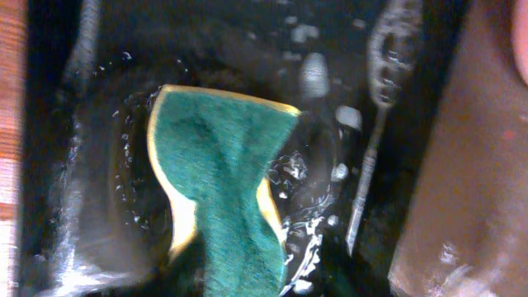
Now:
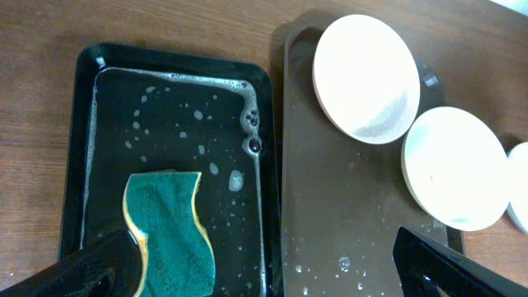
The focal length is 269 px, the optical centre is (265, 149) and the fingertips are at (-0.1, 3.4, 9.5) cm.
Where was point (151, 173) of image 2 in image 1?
[205, 93]
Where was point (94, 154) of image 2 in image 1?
[99, 25]
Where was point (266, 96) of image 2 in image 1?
out of view
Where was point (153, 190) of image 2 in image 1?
[206, 128]
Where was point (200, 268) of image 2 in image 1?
[261, 263]
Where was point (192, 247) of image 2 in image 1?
[253, 230]
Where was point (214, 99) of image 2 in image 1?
out of view
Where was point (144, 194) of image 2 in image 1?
[189, 135]
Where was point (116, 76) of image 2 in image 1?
out of view
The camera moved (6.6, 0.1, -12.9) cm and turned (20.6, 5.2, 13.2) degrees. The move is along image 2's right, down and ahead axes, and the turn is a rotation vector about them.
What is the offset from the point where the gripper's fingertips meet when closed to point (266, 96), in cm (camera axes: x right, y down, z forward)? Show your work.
Match in image 1: out of view, so can't triangulate
Depth by eye ≈ 33.2 cm
Right of the camera = (x − centre x) × depth / focal length = (266 − 265) × 33.2 / 269 = 0.1 cm
Down from the camera = (y − centre y) × depth / focal length = (96 − 149) × 33.2 / 269 = -6.5 cm
From the fingertips = (right, down, depth) − fingertips = (0.1, -6.5, 33.2) − (-0.1, 3.4, 9.5) = (0.2, -9.9, 23.7) cm
Between the fingers? no
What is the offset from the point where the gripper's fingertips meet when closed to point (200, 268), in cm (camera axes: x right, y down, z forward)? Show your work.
Match in image 1: (261, 263)
Lens distortion: small
With the camera's turn undone = (261, 263) rotated by (-20.6, -5.2, -13.2) degrees = (279, 404)
Parallax in y = 404 − 268 = 136 px
Pixels from centre = 404 − 149 = 255 px
Depth = (focal length × move down − pixels from centre × move ahead) / parallax = (269 × 0.1 − 255 × (-12.9)) / 136 = (26.9 − (-3289.5)) / 136 = 3316.4 / 136 = 24.4 cm
Right of the camera = (x − centre x) × depth / focal length = (200 − 265) × 24.4 / 269 = -5.9 cm
Down from the camera = (y − centre y) × depth / focal length = (268 − 149) × 24.4 / 269 = 10.8 cm
From the fingertips = (right, down, depth) − fingertips = (-5.9, 10.8, 24.4) − (-0.1, 3.4, 9.5) = (-5.8, 7.4, 14.9) cm
Between the fingers? no
